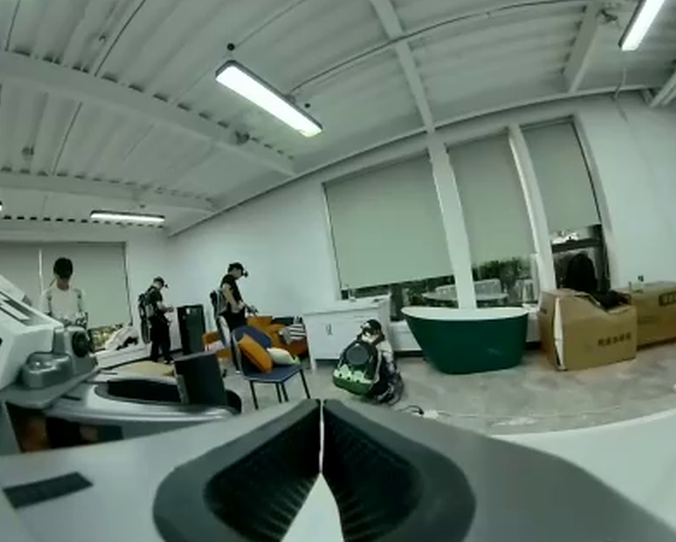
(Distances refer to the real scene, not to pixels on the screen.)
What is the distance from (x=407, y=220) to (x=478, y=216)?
0.848m

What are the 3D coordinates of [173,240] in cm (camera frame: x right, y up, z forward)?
(-341.3, 62.8, 483.2)

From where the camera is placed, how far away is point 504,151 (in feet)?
8.617

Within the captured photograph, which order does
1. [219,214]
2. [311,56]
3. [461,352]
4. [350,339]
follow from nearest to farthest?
[311,56], [461,352], [350,339], [219,214]

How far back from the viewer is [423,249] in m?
3.131

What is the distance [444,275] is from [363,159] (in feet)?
5.912

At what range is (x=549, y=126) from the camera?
7.646 ft

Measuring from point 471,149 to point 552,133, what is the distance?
98.7 centimetres

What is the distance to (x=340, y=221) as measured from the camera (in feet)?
11.616

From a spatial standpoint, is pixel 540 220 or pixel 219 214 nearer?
pixel 540 220

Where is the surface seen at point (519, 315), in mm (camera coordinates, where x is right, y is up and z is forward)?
(1637, -394, 2082)

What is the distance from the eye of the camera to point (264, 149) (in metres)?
2.843

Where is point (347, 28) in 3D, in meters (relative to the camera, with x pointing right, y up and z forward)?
(0.084, 1.718, 1.457)

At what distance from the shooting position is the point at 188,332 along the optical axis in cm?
425.4

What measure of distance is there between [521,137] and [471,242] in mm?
1348

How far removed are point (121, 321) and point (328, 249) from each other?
417.4 centimetres

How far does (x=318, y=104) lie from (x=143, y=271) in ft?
15.915

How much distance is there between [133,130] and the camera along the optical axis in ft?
6.306

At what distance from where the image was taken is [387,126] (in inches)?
111.50

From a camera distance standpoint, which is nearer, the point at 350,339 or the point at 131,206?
the point at 350,339

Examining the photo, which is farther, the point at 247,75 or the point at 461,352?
the point at 461,352

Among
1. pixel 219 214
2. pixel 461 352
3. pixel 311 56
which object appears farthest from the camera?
pixel 219 214

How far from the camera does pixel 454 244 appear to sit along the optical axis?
2.906 meters
